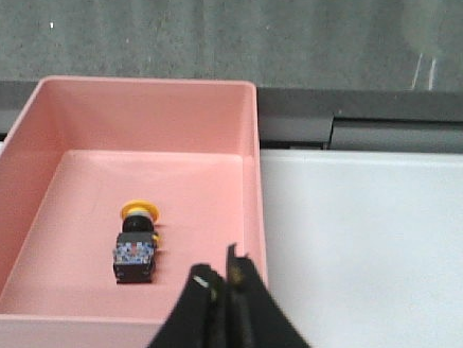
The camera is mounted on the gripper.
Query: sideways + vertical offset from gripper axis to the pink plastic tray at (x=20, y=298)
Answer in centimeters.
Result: Left by 17.5 centimeters, then down by 20.5 centimeters.
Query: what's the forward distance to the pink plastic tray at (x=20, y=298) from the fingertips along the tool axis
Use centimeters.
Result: 28.9 centimeters.
